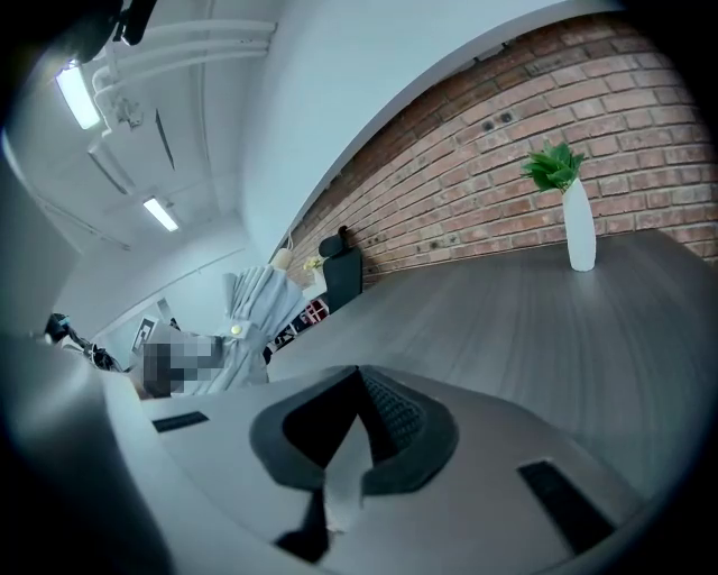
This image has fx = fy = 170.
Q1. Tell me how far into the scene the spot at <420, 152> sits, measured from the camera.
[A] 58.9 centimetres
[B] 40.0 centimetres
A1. A

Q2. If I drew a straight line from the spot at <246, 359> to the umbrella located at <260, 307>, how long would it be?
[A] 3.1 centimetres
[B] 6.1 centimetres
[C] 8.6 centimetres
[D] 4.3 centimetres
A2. B

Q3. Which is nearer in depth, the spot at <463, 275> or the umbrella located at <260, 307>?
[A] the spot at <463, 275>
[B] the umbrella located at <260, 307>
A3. B

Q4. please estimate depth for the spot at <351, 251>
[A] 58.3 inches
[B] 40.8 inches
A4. B

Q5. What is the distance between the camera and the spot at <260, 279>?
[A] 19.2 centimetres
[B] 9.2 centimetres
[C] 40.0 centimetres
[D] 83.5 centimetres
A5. A

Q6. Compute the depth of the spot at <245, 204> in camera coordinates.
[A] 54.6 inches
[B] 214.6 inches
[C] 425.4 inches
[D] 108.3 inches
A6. D

